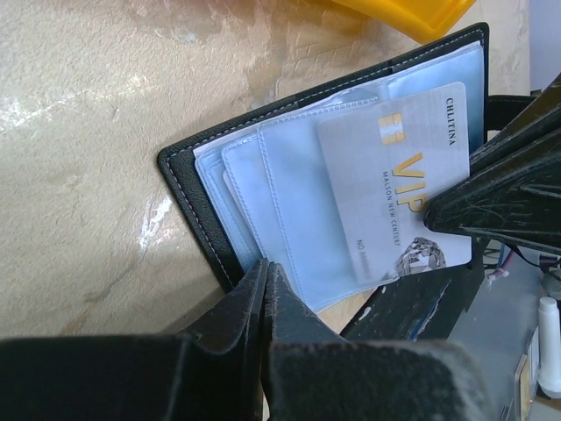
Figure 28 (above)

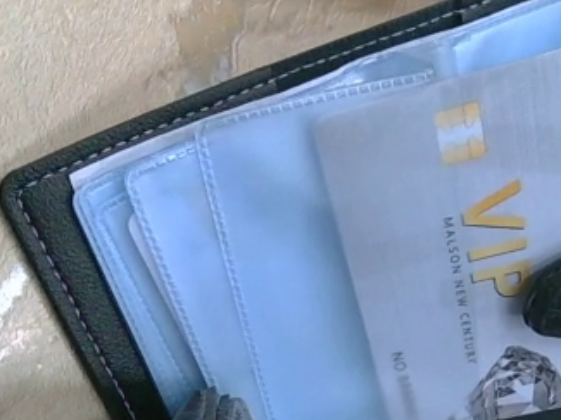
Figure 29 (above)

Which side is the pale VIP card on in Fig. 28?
Right
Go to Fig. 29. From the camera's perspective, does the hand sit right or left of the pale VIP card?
Left
